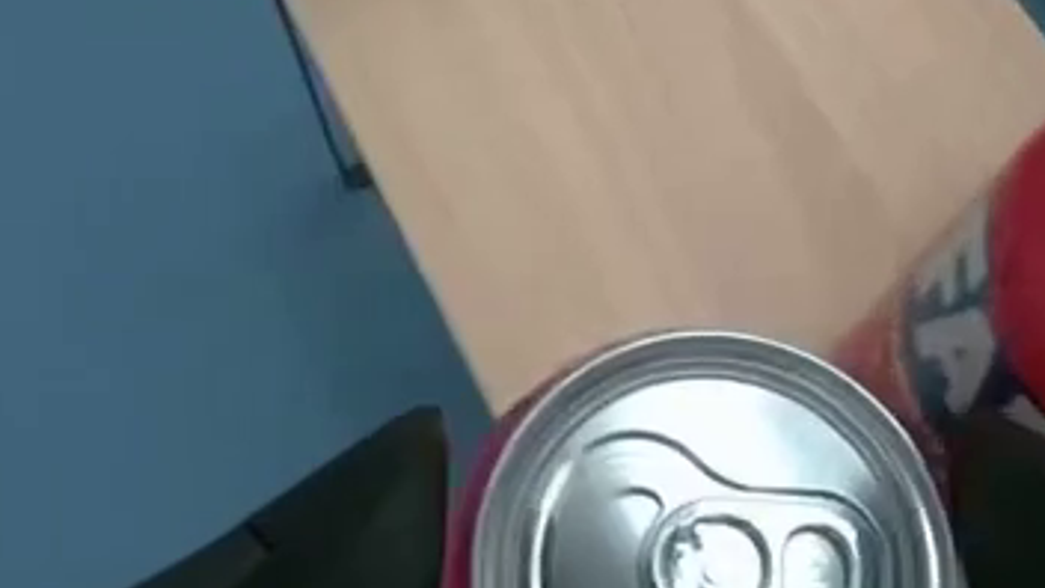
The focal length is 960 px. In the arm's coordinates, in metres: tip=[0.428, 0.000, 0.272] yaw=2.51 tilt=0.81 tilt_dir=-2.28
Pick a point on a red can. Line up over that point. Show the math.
Red can: pixel (705, 568)
Spot straight below the gripper: (710, 451)
Offset right in the image ≈ -0.003 m
Offset up in the image ≈ -0.015 m
Image right, in the arm's axes = (cos(yaw), sin(yaw)) = (cos(2.51), sin(2.51)) = (-0.807, 0.590)
Image up, in the arm's axes = (-sin(yaw), cos(yaw)) = (-0.590, -0.807)
Move = offset right · image right + offset up · image up = -0.003 · (-0.807, 0.590) + (-0.015) · (-0.590, -0.807) = (0.011, 0.010) m
Target = tip + move = (0.428, 0.000) + (0.011, 0.010) = (0.439, 0.010) m
Distance to move = √(0.011² + 0.010²) = 0.015 m
Lined up already (within 0.02 m)? 0.015 < 0.02, so yes
